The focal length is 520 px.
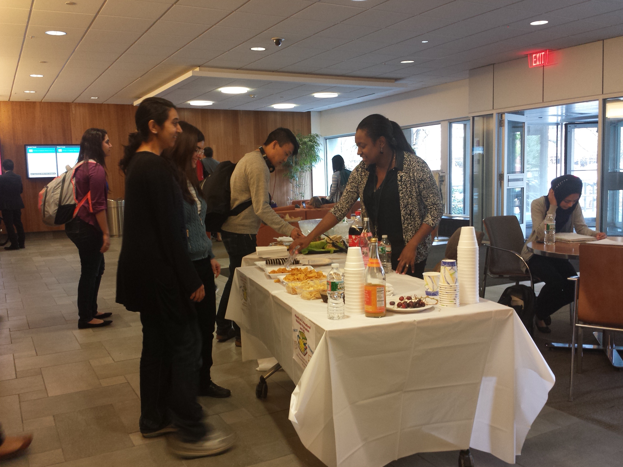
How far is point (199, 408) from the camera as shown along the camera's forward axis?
2340 millimetres

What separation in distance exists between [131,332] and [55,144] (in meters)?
8.95

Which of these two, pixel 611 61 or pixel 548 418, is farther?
pixel 611 61

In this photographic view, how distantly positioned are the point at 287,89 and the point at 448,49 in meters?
3.57

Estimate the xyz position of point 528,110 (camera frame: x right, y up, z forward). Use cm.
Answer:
(349, 199, 830)

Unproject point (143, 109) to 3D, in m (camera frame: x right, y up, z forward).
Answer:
(-0.73, 0.54, 2.25)

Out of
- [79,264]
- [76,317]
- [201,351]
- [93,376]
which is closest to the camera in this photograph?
[201,351]

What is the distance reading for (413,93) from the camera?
11008 mm

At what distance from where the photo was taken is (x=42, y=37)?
6.16 meters

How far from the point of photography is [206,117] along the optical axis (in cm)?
1278

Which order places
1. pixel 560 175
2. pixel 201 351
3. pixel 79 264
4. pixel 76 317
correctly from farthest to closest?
1. pixel 560 175
2. pixel 79 264
3. pixel 76 317
4. pixel 201 351

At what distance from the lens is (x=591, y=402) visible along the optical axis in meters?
2.87

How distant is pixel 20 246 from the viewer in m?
10.3

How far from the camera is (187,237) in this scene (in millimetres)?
2459

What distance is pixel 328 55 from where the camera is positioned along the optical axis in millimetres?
7562

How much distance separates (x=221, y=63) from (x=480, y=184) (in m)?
4.84

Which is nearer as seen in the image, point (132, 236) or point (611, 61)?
point (132, 236)

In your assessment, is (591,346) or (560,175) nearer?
(591,346)

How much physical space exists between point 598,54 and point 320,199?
15.3 ft

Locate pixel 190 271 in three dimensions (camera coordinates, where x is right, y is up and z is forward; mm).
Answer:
(-516, -161, 2203)

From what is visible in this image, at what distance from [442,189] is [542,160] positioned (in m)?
1.95

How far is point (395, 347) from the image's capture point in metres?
1.91

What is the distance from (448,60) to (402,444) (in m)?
7.16
